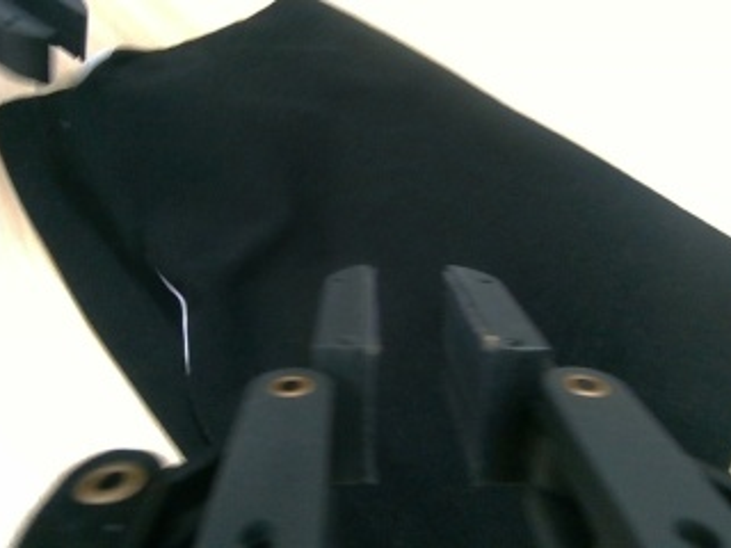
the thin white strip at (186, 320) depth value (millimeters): 198
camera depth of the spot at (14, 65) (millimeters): 176
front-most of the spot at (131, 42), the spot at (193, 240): spot at (193, 240)
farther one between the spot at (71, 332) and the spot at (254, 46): spot at (254, 46)
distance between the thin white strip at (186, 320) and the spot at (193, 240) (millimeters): 40
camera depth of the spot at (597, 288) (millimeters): 201
